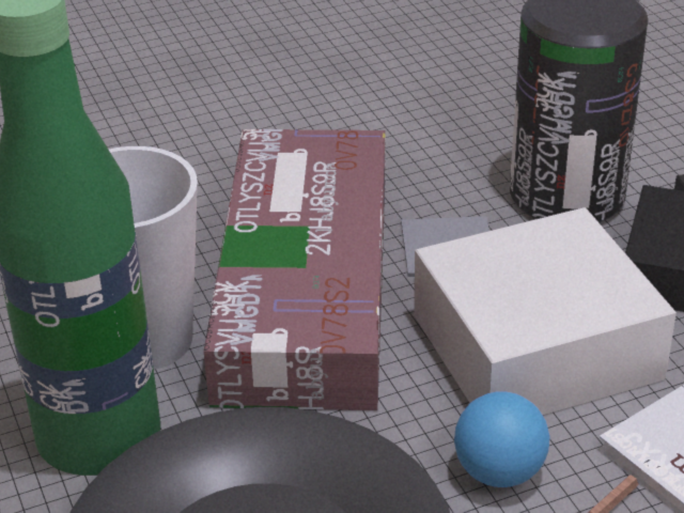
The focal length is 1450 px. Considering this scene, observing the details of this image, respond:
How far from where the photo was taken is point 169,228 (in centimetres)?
67.2

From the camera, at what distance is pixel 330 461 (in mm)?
662

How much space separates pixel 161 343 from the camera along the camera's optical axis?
28.27 inches

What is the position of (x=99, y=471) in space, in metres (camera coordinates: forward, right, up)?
(0.671, -0.112, -0.099)

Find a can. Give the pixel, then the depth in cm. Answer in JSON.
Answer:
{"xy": [576, 105], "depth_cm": 76.0}

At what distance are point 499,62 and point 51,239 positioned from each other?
0.45 metres

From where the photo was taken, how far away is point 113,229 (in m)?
0.60

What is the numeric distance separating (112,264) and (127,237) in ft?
0.04

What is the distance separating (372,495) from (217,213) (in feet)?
0.79

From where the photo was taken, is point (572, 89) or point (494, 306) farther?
point (572, 89)

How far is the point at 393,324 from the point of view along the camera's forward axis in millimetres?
752

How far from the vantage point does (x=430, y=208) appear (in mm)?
831

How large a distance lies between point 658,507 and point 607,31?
0.24m

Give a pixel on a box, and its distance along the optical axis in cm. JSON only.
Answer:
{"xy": [300, 274], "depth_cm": 72.5}

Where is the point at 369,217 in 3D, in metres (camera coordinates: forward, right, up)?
(0.761, 0.014, 0.020)

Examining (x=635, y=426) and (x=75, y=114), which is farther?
(x=635, y=426)

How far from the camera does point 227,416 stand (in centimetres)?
67.9

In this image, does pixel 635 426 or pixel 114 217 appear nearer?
pixel 114 217

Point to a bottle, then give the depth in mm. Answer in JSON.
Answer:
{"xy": [66, 251], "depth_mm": 592}

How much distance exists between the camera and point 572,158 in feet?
2.56
